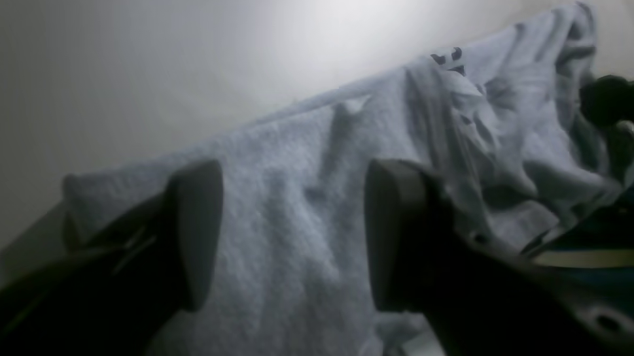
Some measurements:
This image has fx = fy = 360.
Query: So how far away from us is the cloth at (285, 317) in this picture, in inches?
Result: Depth: 6.4 in.
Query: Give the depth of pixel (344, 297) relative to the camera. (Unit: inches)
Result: 6.7 in, roughly.
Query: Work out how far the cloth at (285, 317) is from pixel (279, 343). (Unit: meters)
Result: Approximately 0.012 m.
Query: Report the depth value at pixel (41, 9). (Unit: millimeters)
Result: 165 mm or so.
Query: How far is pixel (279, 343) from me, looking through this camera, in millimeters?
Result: It's roughly 160 mm from the lens.
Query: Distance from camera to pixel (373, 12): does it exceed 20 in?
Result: nope
